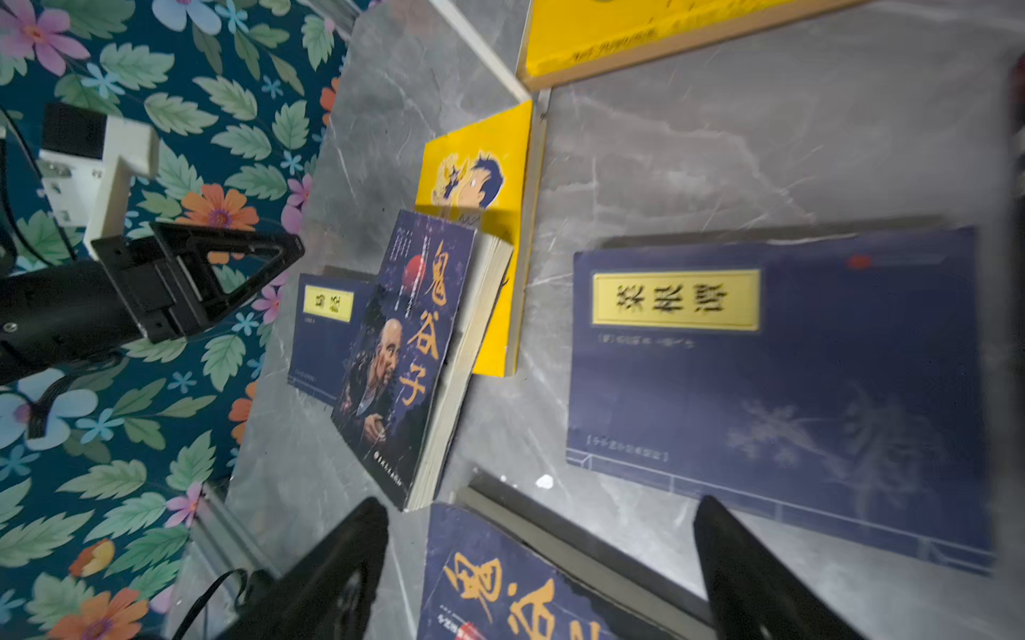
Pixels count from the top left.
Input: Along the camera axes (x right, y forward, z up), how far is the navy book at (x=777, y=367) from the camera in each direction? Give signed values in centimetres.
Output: (12.1, 18.2, -2.8)
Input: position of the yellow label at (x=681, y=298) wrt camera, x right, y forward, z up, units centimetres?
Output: (8.4, 20.8, 0.5)
